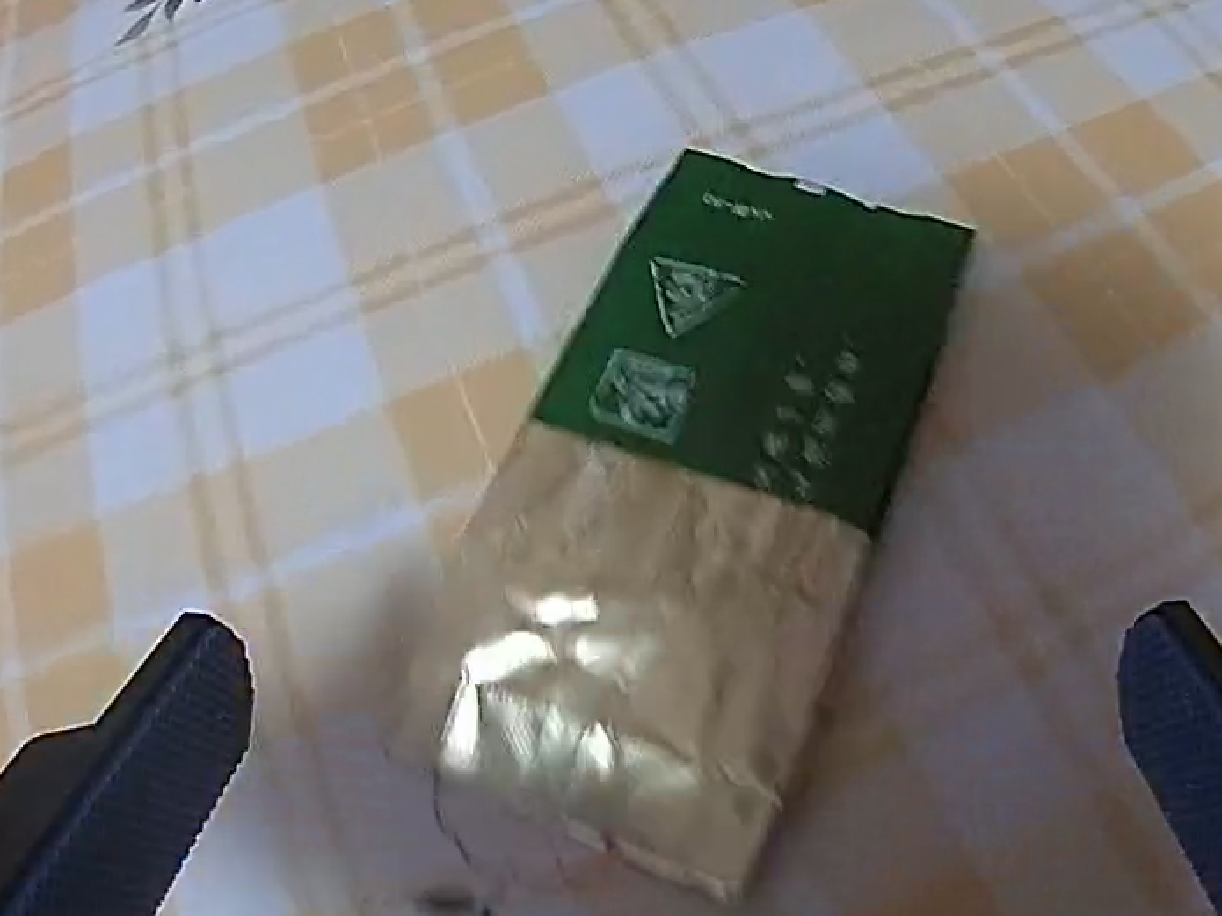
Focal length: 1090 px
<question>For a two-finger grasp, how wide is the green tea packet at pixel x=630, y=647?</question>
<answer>About 0.053 m, judging by the image.</answer>
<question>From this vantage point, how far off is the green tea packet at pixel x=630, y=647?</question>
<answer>The camera is 0.140 m from the green tea packet at pixel x=630, y=647.</answer>
